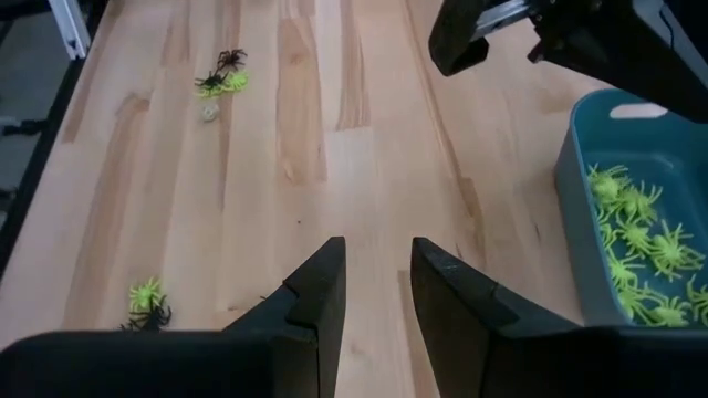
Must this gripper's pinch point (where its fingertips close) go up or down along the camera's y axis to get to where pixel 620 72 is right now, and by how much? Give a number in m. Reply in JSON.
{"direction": "up", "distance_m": 0.075}

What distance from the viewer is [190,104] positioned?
35.3 cm

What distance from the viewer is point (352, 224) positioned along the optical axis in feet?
0.879

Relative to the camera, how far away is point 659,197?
23.6 centimetres

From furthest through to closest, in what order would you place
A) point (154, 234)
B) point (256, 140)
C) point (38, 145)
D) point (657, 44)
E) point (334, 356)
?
point (38, 145) → point (256, 140) → point (154, 234) → point (657, 44) → point (334, 356)

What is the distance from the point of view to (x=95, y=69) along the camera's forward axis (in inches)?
15.88

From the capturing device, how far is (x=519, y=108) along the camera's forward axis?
0.966 ft

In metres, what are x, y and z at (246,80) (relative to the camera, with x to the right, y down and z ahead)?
(-0.105, -0.115, 0.357)

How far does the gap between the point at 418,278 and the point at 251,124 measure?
272mm

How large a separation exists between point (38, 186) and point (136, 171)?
99 millimetres

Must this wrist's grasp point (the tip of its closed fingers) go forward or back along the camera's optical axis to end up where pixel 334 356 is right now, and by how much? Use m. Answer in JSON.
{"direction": "back", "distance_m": 0.028}

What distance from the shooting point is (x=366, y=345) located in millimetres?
227

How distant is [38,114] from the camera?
38.6 centimetres

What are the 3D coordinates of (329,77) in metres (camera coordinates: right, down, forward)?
(-0.022, -0.112, 0.343)

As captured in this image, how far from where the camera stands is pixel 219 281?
0.262m

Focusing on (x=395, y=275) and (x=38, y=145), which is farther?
(x=38, y=145)

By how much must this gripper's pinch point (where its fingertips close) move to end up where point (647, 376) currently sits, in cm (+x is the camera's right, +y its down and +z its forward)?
(2.1, 0.1, -7.2)

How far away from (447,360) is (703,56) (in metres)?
0.165

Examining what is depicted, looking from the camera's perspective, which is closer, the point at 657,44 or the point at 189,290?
the point at 657,44

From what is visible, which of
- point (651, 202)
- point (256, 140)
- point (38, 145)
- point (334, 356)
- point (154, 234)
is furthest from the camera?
point (38, 145)

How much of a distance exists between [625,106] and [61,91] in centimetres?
52.8

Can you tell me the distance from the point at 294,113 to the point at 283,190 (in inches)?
3.15

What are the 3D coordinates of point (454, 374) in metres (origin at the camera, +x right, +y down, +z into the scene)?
(0.022, 0.038, 0.075)

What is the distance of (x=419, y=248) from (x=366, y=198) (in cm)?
17.9

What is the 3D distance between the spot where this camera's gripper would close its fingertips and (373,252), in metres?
0.148

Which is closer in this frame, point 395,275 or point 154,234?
point 395,275

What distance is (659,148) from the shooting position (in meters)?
0.246
